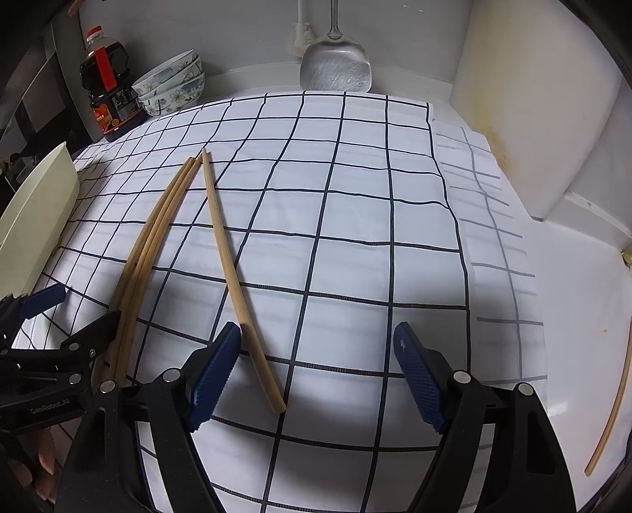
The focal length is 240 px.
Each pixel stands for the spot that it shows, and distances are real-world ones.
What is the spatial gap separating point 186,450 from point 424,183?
210mm

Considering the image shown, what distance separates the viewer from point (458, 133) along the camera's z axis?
0.207 m

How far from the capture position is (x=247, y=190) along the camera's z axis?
17.7cm

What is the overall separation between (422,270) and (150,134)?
1.219 ft

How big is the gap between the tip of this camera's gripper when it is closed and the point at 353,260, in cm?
4.8

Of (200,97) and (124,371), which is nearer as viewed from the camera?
(124,371)

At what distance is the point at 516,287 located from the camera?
0.423ft

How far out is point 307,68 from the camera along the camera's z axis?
227 mm

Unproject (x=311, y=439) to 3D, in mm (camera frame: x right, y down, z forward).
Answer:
(-3, 80, 95)

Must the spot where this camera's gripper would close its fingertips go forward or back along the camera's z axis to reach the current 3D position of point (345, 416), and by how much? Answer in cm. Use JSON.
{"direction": "back", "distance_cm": 2.9}

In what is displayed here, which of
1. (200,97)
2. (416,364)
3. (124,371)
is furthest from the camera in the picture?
(200,97)

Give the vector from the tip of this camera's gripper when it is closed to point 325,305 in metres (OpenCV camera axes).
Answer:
(0.003, -0.017, 0.001)

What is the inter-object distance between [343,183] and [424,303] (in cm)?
10.5

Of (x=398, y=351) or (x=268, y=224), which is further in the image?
(x=268, y=224)

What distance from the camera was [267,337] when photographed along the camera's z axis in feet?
0.400

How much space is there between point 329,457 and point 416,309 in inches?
3.53

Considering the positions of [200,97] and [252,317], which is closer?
[252,317]

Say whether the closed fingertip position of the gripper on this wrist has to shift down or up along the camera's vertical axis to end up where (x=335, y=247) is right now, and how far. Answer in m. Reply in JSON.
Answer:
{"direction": "up", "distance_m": 0.050}

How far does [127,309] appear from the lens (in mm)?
124

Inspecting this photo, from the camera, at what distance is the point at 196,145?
0.222 meters

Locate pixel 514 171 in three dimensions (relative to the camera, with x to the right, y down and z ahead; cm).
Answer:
(20.9, -10.5, 18.0)

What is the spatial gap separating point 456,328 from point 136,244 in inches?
8.91

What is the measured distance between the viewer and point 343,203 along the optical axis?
0.164m

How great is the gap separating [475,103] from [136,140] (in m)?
0.488

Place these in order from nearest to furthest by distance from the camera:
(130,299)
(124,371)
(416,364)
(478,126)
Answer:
(416,364) < (124,371) < (130,299) < (478,126)

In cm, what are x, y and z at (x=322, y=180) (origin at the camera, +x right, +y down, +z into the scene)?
(0.4, -6.8, 17.8)

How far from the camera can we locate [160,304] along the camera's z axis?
0.429 feet
